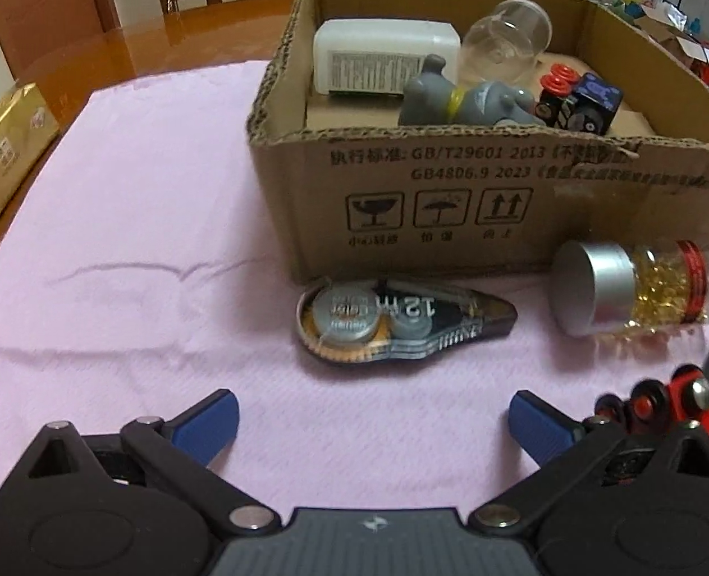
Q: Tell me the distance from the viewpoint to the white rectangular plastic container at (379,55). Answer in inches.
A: 8.0 inches.
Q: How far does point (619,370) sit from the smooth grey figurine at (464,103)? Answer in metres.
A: 0.138 metres.
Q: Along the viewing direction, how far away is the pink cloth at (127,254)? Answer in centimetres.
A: 19.3 centimetres.
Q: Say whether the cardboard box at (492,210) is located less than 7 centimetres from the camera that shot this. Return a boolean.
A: False
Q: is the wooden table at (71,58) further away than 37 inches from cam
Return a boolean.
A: False
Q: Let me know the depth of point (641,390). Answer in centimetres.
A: 10.6 centimetres.
